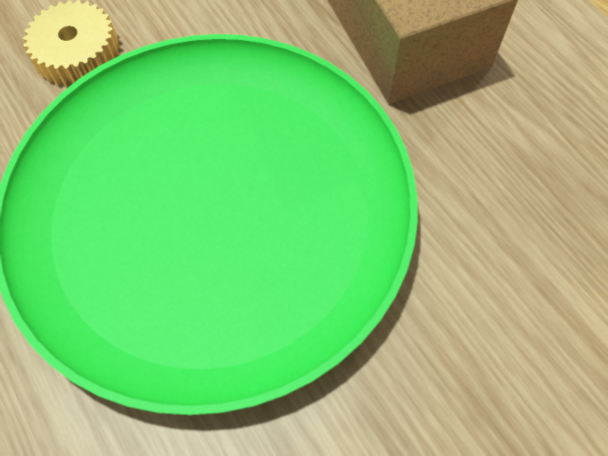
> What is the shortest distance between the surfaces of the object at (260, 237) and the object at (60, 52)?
1 centimetre
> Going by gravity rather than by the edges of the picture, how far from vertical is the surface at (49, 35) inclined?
90°
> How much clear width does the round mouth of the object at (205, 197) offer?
17 centimetres
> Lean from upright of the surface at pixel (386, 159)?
53°
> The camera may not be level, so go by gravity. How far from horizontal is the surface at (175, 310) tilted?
0°
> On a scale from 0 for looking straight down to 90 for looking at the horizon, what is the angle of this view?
25°
